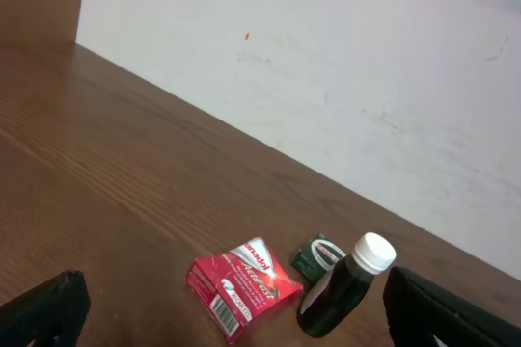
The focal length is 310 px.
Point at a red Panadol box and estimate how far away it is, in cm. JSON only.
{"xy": [238, 280], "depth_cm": 27.2}
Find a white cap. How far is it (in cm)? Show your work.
Pixel: (373, 253)
Edges: (360, 266), (386, 240)
Span in pixels = √((386 − 360)² + (266 − 240)²) = 37 px
True span ≈ 3.2 cm
Depth = focal length × true span / span in pixels = 310 × 3.2 / 37 = 26.8 cm
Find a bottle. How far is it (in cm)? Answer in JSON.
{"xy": [337, 293], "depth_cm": 27.4}
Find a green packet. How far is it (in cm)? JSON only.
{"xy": [319, 254], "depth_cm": 36.3}
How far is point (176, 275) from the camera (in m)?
0.298
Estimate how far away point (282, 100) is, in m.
0.592
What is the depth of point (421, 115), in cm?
51.7
